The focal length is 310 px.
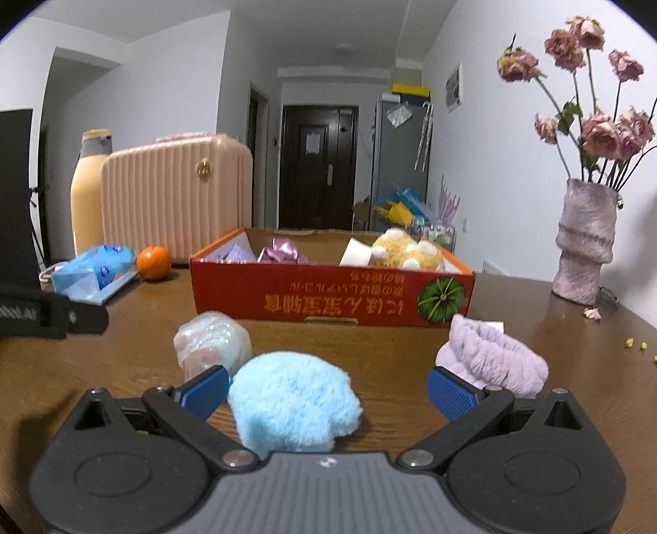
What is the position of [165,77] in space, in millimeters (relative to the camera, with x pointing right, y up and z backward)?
(-1591, 2123, -2071)

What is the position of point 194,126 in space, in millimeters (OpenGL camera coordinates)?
(-1227, 1546, -2266)

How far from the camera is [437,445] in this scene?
0.199ft

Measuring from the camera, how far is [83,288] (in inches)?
12.84

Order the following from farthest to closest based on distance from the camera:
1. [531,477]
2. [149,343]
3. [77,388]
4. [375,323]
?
[375,323], [149,343], [77,388], [531,477]

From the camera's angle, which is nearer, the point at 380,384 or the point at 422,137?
the point at 380,384

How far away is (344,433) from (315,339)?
14.0 cm

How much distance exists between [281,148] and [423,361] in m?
4.720

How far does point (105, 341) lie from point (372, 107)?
4739mm

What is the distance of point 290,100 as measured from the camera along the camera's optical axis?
396.4 centimetres

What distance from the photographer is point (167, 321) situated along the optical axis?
1.046 ft

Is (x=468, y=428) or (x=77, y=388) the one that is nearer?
(x=468, y=428)

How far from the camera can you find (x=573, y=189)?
41.5cm

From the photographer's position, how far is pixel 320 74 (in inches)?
141.27

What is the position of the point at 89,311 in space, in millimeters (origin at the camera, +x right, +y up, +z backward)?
(-134, -8, -131)

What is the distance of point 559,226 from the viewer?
0.478 metres

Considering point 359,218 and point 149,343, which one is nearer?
point 149,343

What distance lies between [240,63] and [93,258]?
124.81 inches

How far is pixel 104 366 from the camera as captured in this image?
0.736 feet

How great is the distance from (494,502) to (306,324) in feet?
0.988

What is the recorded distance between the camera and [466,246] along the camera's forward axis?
1.685 m

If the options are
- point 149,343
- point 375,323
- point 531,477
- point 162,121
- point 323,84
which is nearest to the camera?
point 531,477

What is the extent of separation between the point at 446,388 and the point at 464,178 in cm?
196.8
